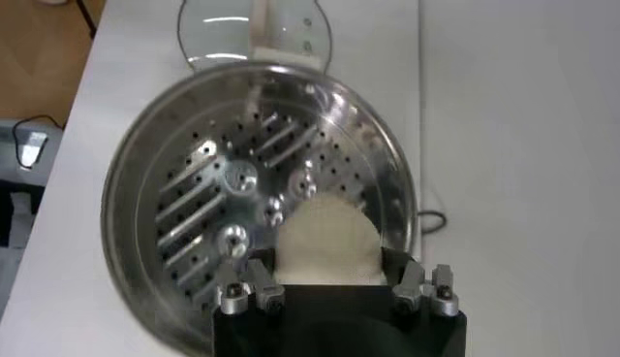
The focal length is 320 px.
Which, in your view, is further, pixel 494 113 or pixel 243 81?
pixel 494 113

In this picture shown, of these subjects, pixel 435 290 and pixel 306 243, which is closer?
pixel 435 290

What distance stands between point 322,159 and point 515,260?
44.6cm

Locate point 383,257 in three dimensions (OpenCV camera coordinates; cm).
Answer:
(4.9, 5.5, 22.4)

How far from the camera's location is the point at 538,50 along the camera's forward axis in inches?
29.45

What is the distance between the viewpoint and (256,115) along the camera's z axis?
395 millimetres

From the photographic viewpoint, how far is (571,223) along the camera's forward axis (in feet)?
2.083

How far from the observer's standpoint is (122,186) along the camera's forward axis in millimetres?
296

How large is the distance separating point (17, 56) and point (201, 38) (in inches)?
43.06

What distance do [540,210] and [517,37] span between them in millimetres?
418

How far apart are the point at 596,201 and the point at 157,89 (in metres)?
0.892

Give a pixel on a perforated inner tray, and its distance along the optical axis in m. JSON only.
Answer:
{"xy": [233, 194], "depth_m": 0.369}

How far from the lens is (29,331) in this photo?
1.353ft

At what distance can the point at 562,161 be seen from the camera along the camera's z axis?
2.209ft

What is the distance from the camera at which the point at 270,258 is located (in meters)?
0.212

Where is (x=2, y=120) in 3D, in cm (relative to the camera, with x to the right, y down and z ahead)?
(-93.4, -17.7, 94.7)

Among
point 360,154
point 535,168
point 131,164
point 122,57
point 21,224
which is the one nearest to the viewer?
point 131,164

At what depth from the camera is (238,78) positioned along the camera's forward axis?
1.127ft
